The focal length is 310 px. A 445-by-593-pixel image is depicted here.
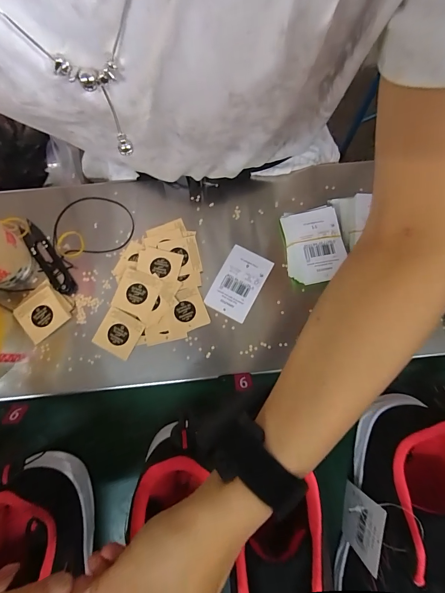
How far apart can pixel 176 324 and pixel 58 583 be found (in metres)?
0.212

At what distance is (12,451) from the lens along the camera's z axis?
12.28 inches

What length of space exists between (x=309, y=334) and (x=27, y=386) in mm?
381

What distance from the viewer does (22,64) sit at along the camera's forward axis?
0.145 m

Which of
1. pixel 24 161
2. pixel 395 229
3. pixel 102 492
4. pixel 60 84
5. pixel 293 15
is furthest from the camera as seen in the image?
pixel 24 161

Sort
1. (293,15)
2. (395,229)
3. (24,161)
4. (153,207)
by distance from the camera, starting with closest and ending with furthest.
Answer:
(293,15)
(395,229)
(153,207)
(24,161)

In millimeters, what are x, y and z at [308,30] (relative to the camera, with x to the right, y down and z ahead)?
(36, -111, 129)

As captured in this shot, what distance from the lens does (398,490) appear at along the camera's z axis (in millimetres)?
261

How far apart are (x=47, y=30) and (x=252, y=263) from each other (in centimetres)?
25.1

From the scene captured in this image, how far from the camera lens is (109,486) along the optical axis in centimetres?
32.7

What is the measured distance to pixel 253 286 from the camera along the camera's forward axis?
1.118ft

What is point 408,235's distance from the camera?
6.72 inches

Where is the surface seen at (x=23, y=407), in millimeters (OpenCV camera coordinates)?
(-203, 113, 319)

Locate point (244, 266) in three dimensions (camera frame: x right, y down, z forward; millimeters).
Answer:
(24, -33, 346)

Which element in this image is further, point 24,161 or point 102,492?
point 24,161

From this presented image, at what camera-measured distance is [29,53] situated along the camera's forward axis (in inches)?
5.56

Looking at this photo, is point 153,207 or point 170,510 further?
point 153,207

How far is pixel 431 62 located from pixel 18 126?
24.57 inches

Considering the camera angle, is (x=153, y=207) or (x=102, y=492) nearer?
(x=102, y=492)

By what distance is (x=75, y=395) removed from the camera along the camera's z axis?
359 mm

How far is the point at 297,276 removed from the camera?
33.7 centimetres

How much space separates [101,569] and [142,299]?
22.1 cm

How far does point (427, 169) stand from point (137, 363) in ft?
1.496
